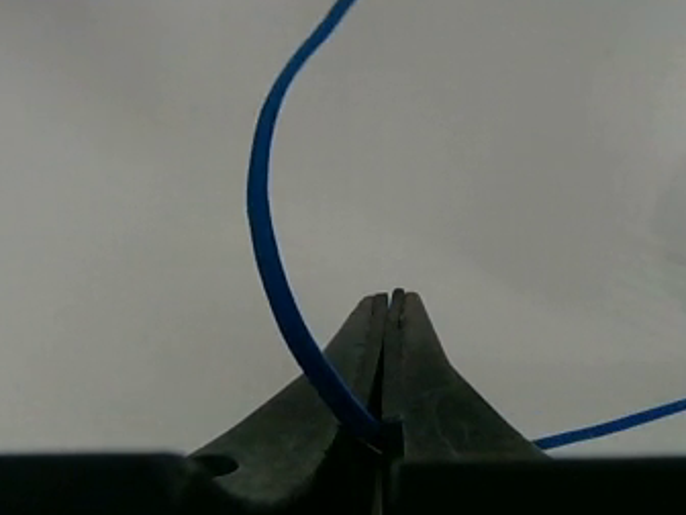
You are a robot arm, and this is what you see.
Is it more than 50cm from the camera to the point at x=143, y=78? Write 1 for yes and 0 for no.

0

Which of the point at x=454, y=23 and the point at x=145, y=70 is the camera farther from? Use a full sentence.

Of the pair the point at x=454, y=23 and the point at x=145, y=70, the one farther out is the point at x=145, y=70.

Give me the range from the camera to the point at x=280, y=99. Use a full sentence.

Relative to the camera, the point at x=280, y=99 sits at a depth of 27.5cm.

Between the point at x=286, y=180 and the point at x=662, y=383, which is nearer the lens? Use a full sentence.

In the depth comparison of the point at x=662, y=383 and the point at x=286, y=180, the closer one is the point at x=662, y=383.

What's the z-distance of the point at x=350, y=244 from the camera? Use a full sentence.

Looking through the camera, the point at x=350, y=244 is about 26.8cm away.

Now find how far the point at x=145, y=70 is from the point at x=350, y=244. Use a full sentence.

Going straight from the point at x=350, y=244 to the point at x=145, y=70 covers 10.1cm.

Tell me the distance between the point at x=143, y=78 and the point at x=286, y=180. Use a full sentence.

From the point at x=143, y=78 to the point at x=286, y=180 it is 6.9cm.

